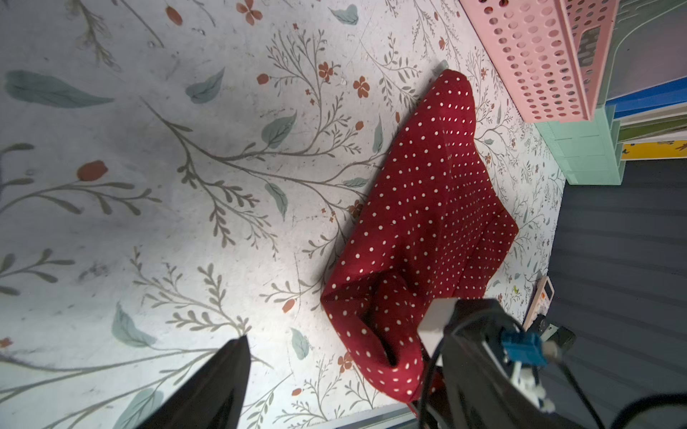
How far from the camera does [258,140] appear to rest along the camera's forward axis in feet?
0.514

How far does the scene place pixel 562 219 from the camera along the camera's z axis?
61.8 centimetres

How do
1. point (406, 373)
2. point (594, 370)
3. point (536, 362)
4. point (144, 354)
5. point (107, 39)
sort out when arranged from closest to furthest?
1. point (107, 39)
2. point (144, 354)
3. point (536, 362)
4. point (406, 373)
5. point (594, 370)

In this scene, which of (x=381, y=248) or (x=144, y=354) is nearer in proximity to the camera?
(x=144, y=354)

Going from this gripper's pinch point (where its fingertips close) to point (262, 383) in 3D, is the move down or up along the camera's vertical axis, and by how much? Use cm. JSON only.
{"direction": "down", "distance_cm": 6.5}

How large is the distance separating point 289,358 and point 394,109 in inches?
8.66

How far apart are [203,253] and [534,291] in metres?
0.645

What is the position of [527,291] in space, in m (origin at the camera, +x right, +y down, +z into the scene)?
(0.382, 0.150, 0.499)

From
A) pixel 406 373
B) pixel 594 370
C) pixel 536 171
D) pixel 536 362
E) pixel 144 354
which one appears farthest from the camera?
pixel 594 370

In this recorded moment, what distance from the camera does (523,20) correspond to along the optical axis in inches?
10.13

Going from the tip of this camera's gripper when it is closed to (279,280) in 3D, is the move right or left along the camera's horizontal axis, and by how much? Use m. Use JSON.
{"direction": "left", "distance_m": 0.046}

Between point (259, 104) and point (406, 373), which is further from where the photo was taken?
point (406, 373)

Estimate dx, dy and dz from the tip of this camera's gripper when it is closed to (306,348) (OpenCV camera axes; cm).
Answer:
(-2.9, 5.1, 9.8)

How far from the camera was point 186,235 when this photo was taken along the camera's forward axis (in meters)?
0.138

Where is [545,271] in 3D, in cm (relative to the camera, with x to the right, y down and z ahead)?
(47.3, 12.7, 56.4)

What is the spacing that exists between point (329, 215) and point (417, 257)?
0.105 meters

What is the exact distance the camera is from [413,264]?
0.239 m

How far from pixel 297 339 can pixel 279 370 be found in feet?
0.075

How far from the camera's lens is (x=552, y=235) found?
571 mm

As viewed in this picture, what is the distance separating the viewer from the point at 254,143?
156mm

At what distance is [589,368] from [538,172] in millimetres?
419

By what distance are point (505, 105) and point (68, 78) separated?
1.490 feet

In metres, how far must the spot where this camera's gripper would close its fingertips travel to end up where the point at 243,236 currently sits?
0.097

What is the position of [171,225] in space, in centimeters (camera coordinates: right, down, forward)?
(-9.5, 0.6, 13.4)

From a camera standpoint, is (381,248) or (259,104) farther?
(381,248)

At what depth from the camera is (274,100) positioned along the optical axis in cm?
16.0

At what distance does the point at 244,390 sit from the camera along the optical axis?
97mm
